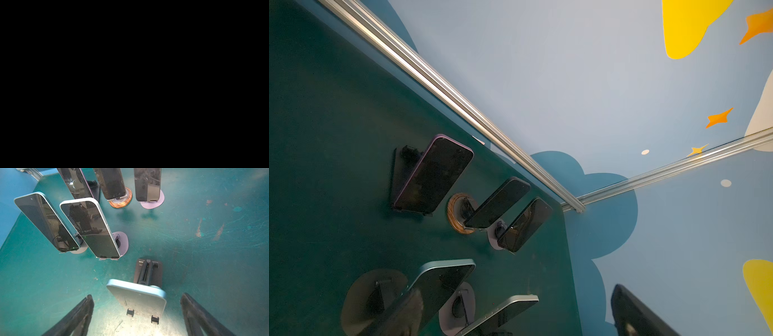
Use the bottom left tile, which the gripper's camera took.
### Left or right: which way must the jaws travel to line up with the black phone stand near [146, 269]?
right

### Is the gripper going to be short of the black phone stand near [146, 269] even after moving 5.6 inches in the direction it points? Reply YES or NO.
NO

